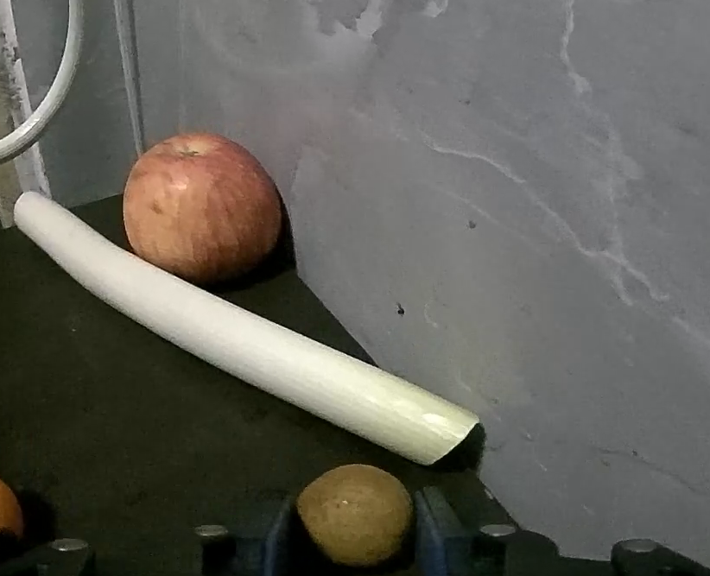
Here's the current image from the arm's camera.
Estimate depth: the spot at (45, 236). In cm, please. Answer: Around 26.5 centimeters.
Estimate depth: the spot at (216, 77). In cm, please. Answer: Around 30.1 centimeters.
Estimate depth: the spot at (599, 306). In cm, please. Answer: Around 12.3 centimeters.
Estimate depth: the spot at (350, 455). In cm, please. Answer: Around 18.6 centimeters.
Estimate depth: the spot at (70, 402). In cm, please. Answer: Around 20.6 centimeters.
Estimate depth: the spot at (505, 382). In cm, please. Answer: Around 16.1 centimeters.
